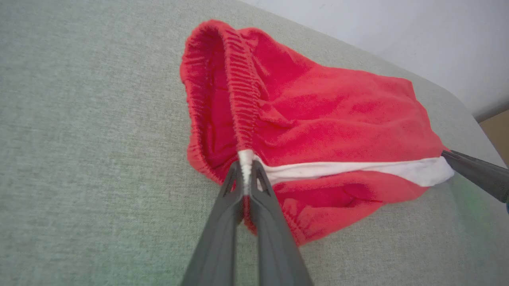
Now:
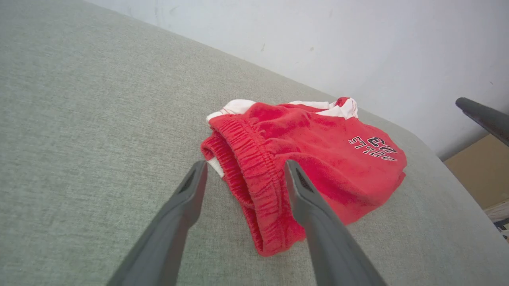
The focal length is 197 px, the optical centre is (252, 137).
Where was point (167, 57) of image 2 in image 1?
[155, 19]
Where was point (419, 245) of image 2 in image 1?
[458, 251]
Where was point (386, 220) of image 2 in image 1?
[427, 227]
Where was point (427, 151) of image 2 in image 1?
[471, 121]
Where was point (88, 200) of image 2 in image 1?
[66, 257]
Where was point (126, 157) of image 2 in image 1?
[106, 189]
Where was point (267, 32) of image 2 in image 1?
out of view
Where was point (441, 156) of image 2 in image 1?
[477, 116]
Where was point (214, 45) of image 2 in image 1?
out of view
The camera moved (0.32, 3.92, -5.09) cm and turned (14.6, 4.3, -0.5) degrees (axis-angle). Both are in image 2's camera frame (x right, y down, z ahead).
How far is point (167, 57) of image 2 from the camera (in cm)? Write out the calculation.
In image 1: (155, 19)
Lens distortion: small
Corrected for the turn = (155, 19) rotated by (-14.6, -4.3, 0.5) degrees = (149, 76)
Shift in y = 76 - 57 = 19 px
Pixels from centre = 76 - 137 = -61 px
Depth = (focal length * move down - pixels from centre * move ahead) / shift = (197 * 3.92 - (-61) * (-5.09)) / 19 = (772.24 - 310.49) / 19 = 461.75 / 19 = 24.3 cm
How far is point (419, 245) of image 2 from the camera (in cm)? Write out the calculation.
In image 1: (458, 251)
Lens distortion: too large to triangulate
Depth by eye ≈ 21.7 cm
